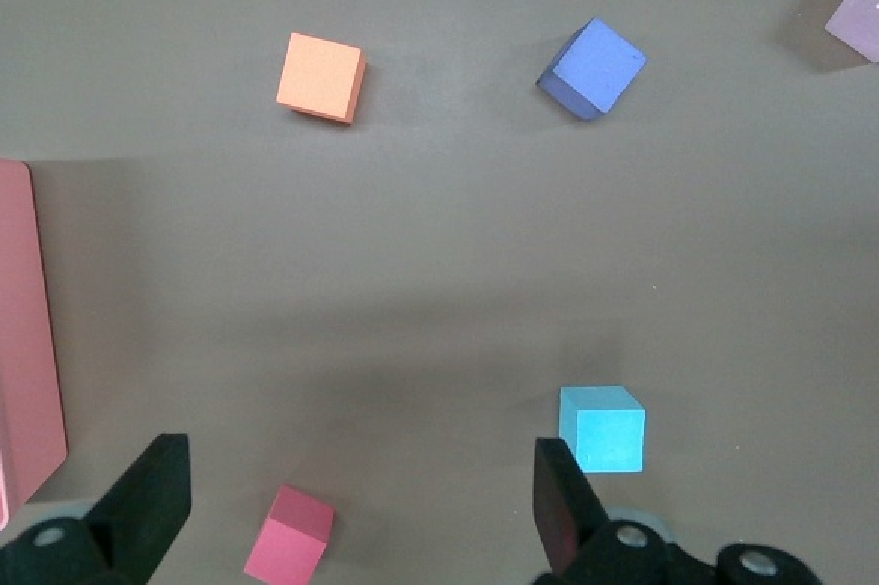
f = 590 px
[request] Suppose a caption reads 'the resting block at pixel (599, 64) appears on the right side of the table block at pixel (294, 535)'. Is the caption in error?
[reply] no
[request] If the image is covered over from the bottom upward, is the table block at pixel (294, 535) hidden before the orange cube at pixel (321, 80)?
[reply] yes
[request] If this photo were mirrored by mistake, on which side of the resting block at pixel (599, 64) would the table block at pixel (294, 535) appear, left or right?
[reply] right
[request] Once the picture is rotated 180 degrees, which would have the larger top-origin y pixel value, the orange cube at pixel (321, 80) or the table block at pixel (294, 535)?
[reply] the orange cube
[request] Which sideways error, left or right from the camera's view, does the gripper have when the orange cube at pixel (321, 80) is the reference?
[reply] right
